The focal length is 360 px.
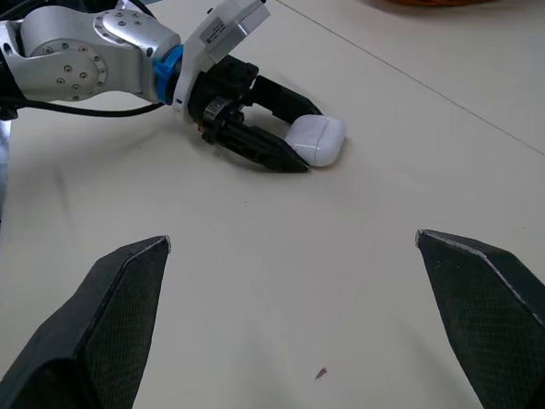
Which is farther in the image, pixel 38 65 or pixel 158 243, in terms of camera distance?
pixel 38 65

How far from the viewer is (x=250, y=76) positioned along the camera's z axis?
0.966 feet

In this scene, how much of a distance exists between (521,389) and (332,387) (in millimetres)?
117

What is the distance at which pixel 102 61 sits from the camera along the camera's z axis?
10.86 inches

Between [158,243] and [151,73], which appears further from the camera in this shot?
[151,73]

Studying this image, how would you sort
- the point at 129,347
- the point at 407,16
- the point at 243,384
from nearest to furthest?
1. the point at 129,347
2. the point at 243,384
3. the point at 407,16

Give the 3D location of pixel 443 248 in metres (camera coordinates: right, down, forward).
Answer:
(0.043, 0.011, 0.090)

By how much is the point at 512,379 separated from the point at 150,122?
0.34m

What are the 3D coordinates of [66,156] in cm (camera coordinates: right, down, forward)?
(-18.9, -4.4, 32.3)

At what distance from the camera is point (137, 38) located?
279 mm

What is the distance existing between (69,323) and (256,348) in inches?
5.46

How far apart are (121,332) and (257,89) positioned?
0.28 meters

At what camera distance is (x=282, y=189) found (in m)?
0.26

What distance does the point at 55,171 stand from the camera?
1.018 ft

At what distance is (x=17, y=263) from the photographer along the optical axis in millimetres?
248

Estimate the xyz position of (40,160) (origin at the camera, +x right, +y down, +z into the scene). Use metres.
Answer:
(-0.216, -0.041, 0.325)

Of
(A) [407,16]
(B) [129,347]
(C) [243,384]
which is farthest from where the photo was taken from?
(A) [407,16]

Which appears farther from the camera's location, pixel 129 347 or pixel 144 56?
pixel 144 56

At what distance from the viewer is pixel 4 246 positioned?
0.853 ft

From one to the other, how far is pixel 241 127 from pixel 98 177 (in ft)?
0.43

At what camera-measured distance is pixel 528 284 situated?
0.07 metres

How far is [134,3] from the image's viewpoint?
1.015 ft

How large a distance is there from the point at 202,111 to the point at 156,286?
0.706 ft
